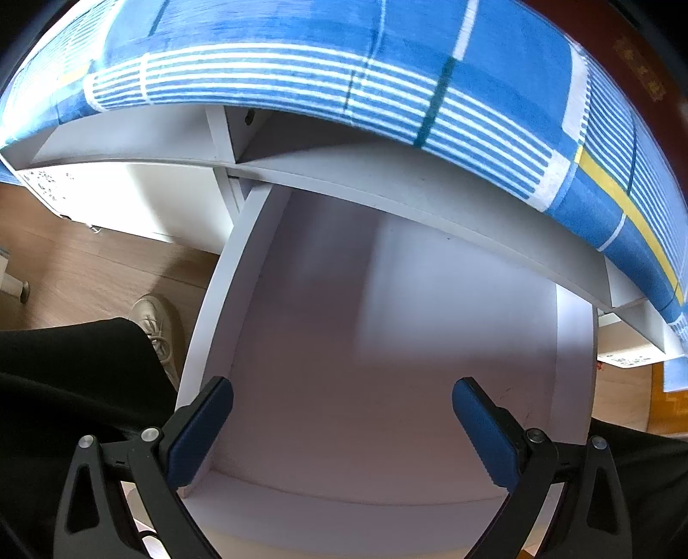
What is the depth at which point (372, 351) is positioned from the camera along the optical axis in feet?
0.967

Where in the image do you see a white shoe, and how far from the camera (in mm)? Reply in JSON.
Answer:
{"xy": [157, 326], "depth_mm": 361}

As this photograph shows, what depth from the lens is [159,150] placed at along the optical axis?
0.633 ft

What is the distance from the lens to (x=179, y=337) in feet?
1.383

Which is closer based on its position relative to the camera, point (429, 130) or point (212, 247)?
point (429, 130)

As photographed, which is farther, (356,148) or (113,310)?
(113,310)

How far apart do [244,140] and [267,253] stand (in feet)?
0.458

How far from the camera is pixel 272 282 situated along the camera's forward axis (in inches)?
11.72

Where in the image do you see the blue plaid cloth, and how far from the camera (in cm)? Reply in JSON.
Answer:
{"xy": [387, 86], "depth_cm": 5.5}

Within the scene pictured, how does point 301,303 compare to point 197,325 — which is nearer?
point 197,325

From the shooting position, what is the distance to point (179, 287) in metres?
0.463

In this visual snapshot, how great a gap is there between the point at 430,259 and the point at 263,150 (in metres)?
0.245

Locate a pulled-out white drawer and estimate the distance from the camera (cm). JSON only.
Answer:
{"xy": [214, 310], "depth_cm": 19.3}

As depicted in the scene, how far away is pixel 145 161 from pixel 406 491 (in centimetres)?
47.2

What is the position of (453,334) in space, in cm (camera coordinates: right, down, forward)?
(14.4, 4.6, 31.5)

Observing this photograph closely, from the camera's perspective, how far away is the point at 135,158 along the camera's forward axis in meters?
0.186

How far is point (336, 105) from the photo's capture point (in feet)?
0.207

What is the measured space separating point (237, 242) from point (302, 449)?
22.2 centimetres

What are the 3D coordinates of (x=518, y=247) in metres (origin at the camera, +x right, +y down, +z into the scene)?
(0.184, -0.053, 0.226)

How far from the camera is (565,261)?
0.236 metres
